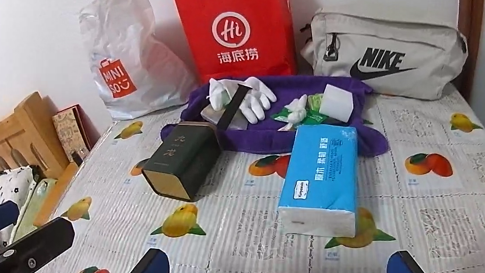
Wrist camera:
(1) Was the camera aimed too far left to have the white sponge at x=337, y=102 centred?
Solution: yes
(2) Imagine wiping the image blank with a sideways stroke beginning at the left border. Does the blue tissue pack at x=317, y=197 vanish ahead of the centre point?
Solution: no
